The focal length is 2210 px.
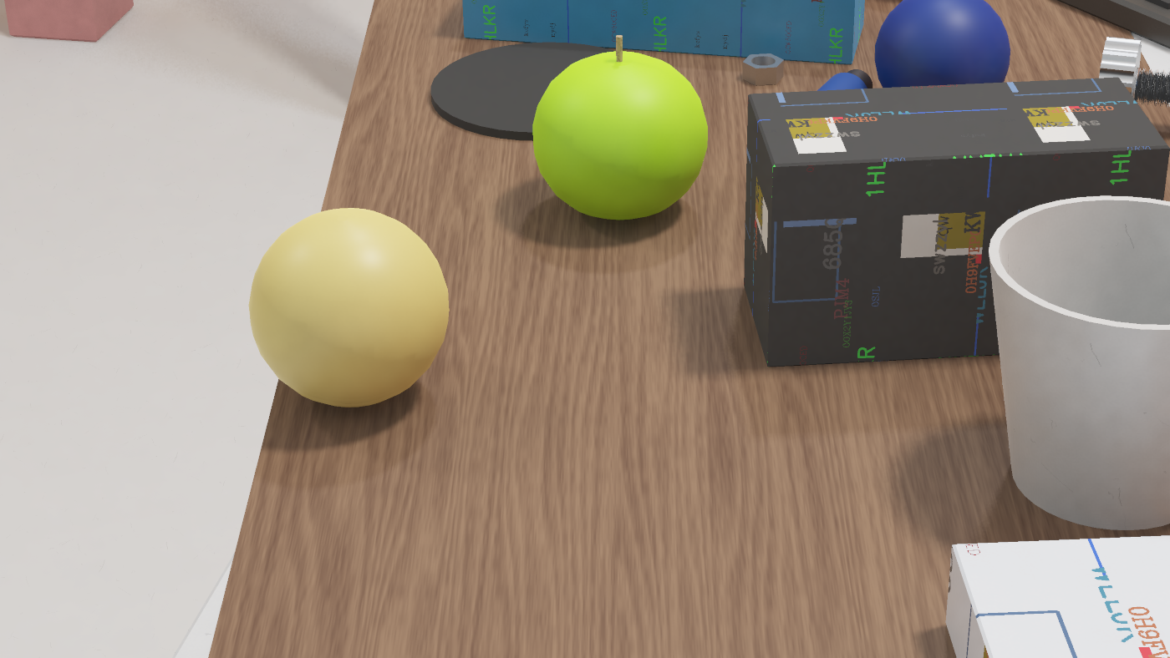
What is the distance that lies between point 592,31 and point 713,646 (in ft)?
1.476

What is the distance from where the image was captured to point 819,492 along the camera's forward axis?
0.701 meters

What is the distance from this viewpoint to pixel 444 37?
1.038 metres

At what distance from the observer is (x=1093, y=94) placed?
77.5 cm

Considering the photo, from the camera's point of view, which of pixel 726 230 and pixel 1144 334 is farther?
pixel 726 230

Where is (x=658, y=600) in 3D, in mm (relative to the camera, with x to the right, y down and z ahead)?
(22, 80, 652)

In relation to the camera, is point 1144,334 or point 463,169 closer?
point 1144,334

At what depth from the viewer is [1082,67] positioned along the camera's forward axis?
0.994 m

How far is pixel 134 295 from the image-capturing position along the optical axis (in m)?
2.092

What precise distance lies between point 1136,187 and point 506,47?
0.360m

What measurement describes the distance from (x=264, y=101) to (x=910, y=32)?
5.418 ft

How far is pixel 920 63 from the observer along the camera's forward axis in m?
0.912

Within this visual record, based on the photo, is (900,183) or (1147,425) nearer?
(1147,425)

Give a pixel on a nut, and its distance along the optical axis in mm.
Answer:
[763, 69], 978 mm

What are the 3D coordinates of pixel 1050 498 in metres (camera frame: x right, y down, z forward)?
(0.144, 0.053, 0.685)

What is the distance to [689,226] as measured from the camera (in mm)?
863

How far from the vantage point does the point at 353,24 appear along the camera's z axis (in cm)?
268.1

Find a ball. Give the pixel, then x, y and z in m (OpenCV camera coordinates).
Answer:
[348, 307], at (-0.076, -0.007, 0.709)

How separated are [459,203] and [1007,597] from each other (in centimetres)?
34.9
